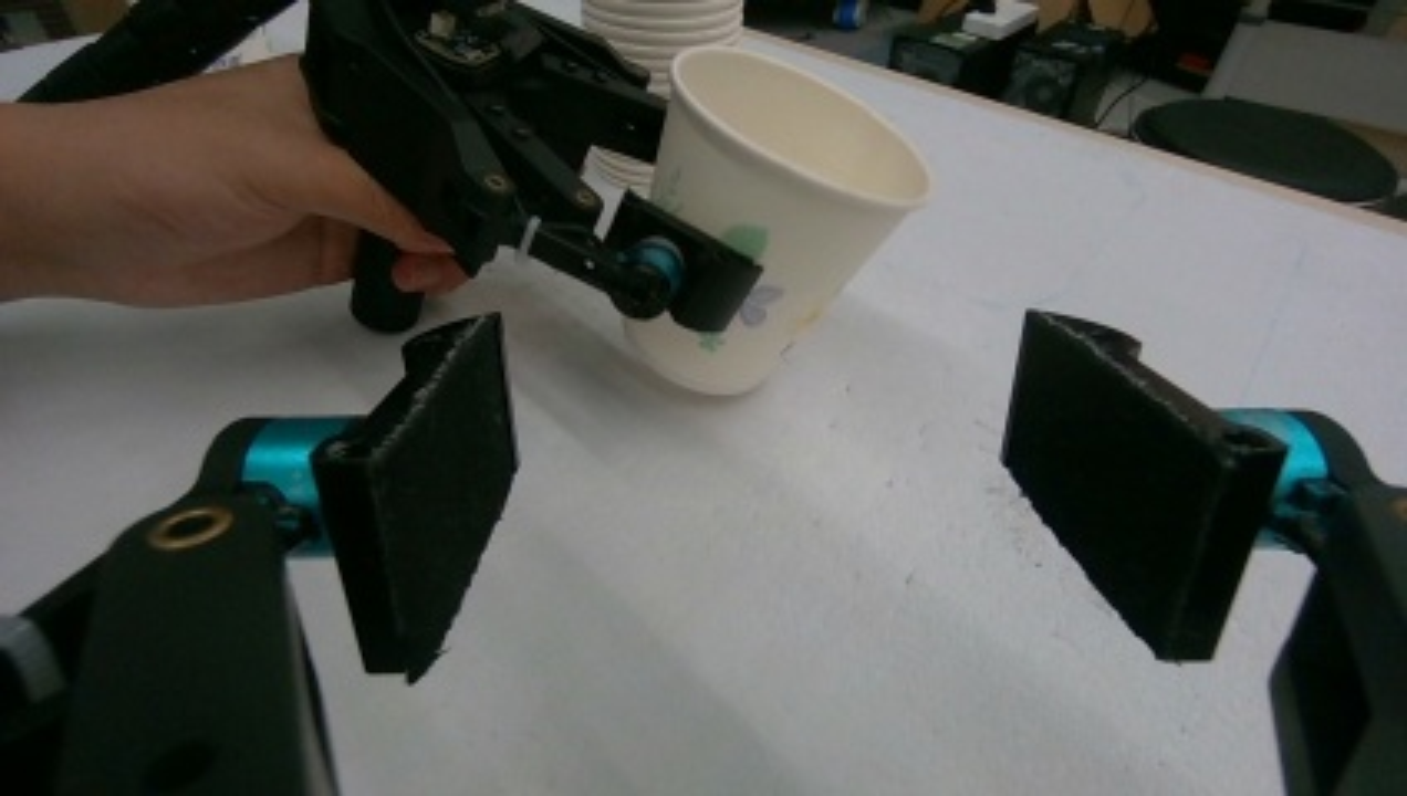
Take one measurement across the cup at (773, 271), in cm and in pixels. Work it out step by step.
Actual size ≈ 9.5 cm
Edge pixels: (753, 384), (809, 78)
Size in the image = sqrt((809 - 753)^2 + (384 - 78)^2) = 311 px
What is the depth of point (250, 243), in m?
0.201
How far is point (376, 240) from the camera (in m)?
0.230
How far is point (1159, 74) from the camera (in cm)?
221.9
